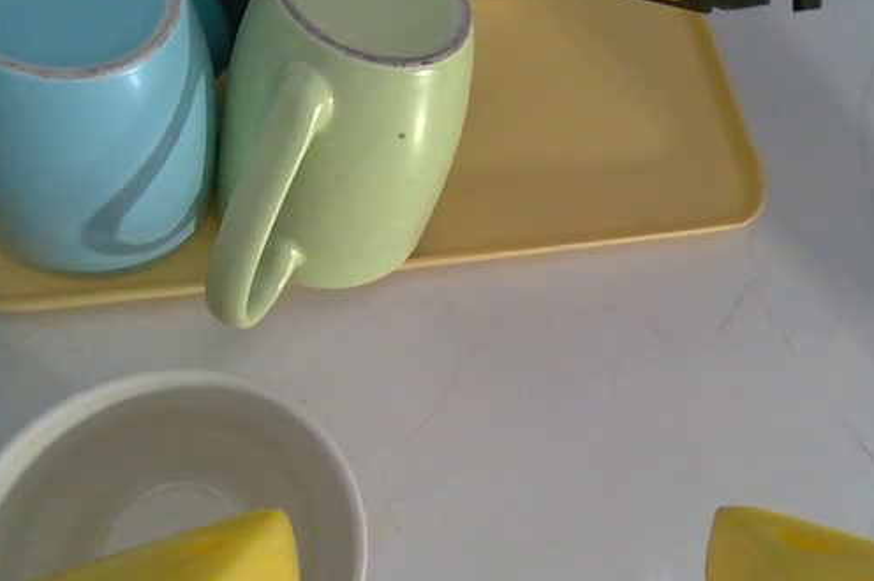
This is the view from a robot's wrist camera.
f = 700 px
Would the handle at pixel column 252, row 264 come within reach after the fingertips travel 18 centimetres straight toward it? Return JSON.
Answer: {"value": true}
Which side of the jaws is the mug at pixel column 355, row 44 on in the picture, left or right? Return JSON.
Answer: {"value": "left"}
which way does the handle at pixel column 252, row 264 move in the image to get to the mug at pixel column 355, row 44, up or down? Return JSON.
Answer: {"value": "up"}
